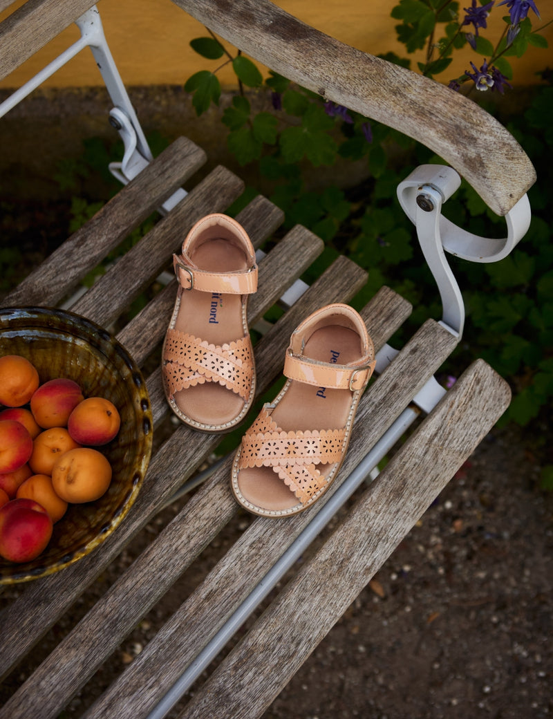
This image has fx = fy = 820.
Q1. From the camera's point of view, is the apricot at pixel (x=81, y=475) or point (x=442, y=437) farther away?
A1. point (x=442, y=437)

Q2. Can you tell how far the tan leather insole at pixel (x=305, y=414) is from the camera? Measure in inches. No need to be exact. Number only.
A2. 25

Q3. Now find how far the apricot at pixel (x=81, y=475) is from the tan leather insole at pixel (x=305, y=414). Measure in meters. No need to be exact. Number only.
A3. 0.18

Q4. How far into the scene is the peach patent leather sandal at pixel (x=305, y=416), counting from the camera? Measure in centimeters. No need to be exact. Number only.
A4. 63

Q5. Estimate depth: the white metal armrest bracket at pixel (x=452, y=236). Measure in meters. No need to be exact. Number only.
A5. 0.59

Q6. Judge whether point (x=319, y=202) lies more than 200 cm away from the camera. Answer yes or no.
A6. no

